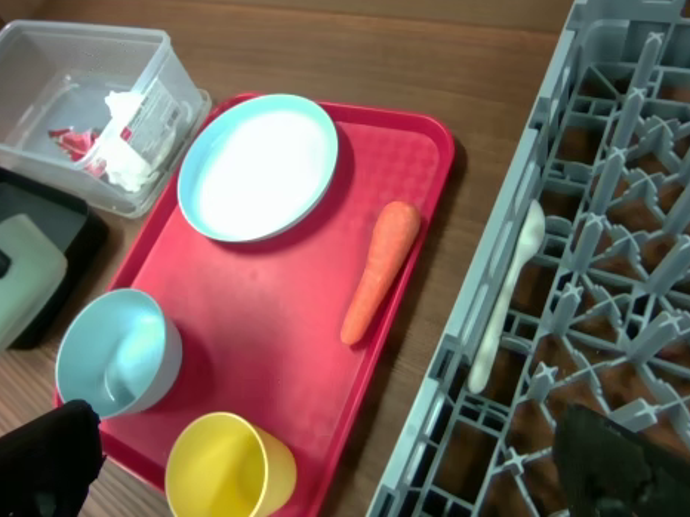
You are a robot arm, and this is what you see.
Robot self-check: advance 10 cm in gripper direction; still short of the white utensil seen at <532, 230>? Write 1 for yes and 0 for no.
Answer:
1
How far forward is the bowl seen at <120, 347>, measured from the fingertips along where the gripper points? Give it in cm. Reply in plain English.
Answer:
31.3 cm or so.
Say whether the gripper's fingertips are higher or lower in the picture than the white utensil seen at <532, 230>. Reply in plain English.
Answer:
In the picture, the gripper's fingertips appear lower than the white utensil seen at <532, 230>.
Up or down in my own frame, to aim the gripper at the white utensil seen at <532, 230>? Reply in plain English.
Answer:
The gripper should go down.
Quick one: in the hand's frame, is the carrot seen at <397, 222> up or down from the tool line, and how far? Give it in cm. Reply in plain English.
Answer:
Move the gripper 7.8 cm down.
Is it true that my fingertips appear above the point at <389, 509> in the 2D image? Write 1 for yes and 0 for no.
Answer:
1.
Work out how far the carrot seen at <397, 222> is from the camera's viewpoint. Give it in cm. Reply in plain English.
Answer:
Close to 40.7 cm.
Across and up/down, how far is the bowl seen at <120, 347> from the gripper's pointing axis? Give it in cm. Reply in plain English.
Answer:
Move 20.2 cm to the left and 21.0 cm down.
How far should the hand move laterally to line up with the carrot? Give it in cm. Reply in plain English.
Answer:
My estimate is 5.9 cm to the right.
